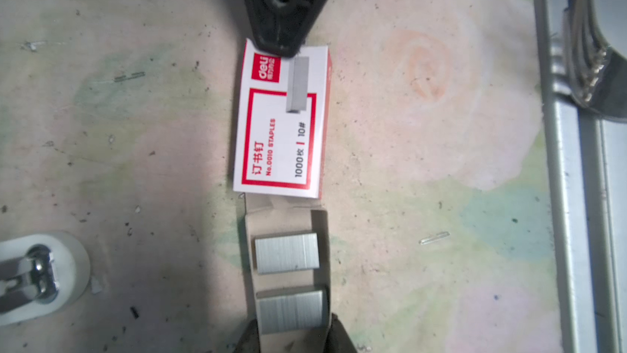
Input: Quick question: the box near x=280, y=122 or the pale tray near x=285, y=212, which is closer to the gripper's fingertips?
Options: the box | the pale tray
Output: the pale tray
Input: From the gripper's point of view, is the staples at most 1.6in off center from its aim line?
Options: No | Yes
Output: Yes
